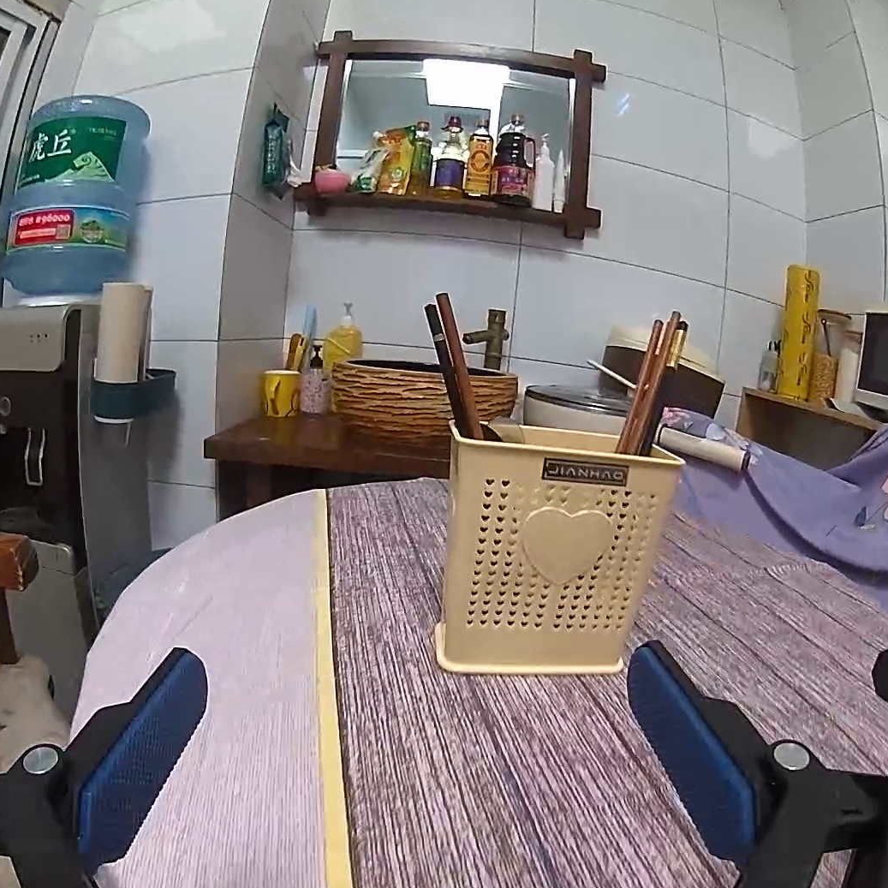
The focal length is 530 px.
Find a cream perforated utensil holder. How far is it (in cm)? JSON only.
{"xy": [555, 521], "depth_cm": 29.9}
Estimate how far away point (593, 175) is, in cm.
114.5
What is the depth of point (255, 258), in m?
1.04
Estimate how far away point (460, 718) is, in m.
0.29
